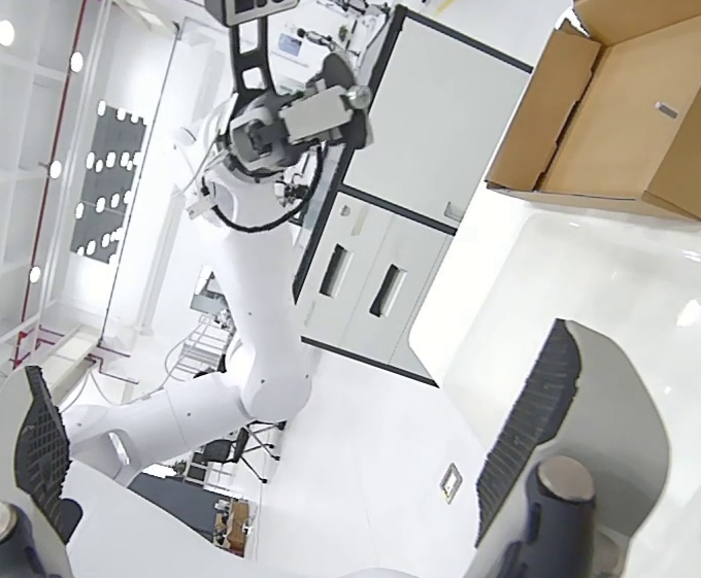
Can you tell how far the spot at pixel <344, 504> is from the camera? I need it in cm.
~286.1 centimetres
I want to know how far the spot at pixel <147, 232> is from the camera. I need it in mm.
~5718 millimetres
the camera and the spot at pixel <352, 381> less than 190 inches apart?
yes
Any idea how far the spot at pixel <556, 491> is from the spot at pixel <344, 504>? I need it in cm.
~306.9 centimetres
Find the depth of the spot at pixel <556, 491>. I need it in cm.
~7.3 centimetres
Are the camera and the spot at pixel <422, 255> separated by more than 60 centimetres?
yes
